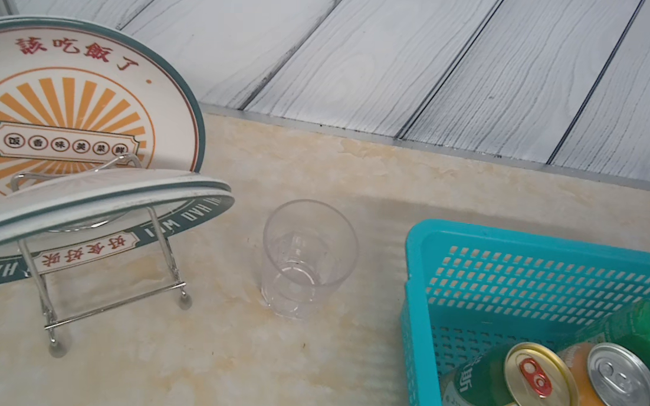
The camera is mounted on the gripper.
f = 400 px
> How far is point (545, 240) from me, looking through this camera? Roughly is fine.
Maybe 15 inches.
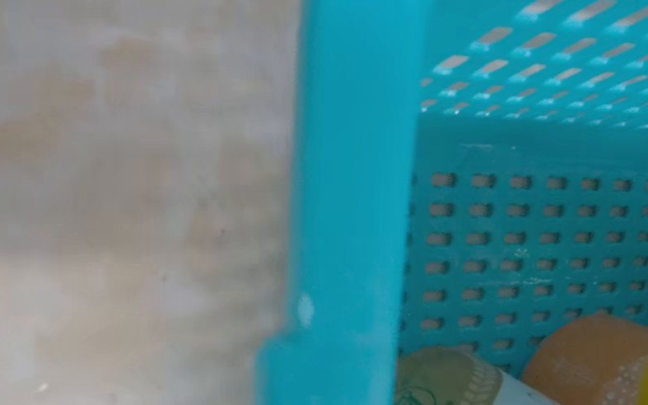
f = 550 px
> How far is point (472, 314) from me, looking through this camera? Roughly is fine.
Maybe 7 inches.
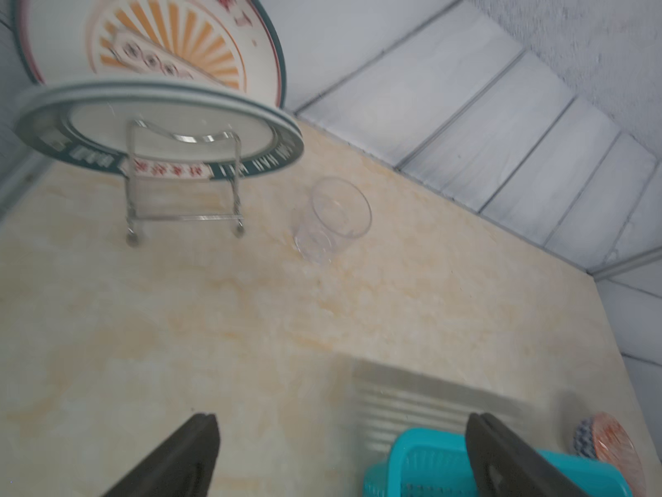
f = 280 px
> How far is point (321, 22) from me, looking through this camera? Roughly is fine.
Maybe 17 inches.
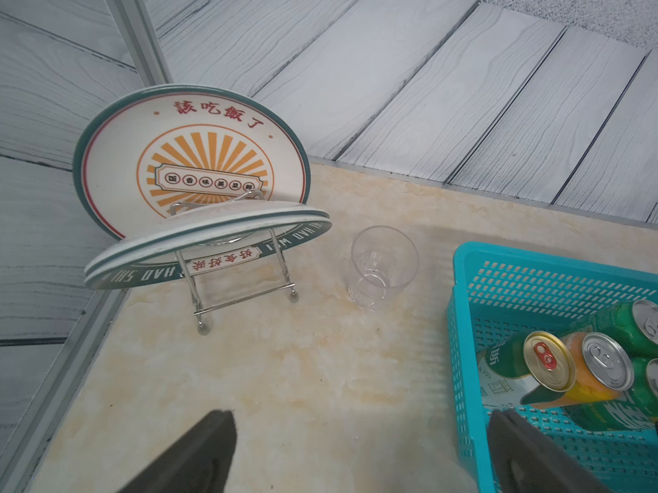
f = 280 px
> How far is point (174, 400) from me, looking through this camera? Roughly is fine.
Maybe 12 inches.
